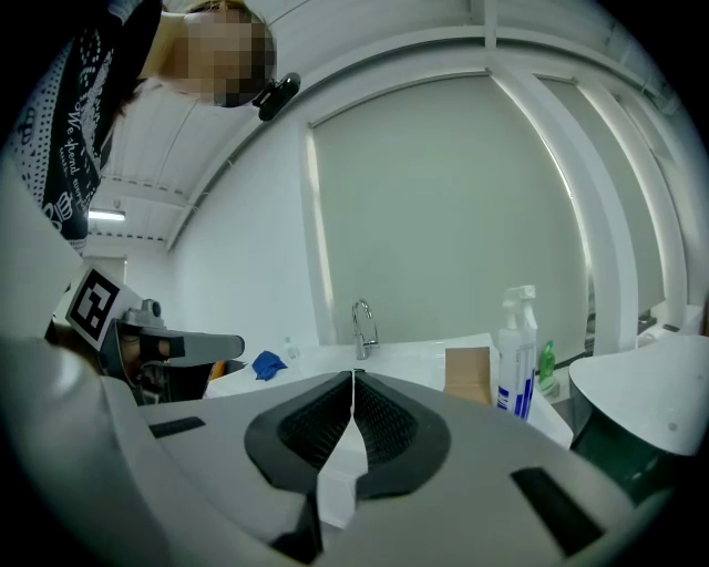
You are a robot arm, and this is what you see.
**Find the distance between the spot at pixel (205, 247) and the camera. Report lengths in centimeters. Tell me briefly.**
The distance from the camera to the spot at pixel (205, 247) is 153.8 centimeters.

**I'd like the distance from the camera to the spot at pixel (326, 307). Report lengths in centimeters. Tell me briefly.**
In this image, the depth of the spot at pixel (326, 307) is roughly 96.9 centimeters.

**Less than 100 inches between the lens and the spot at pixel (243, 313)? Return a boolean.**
true

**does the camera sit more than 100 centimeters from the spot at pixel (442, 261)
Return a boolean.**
false

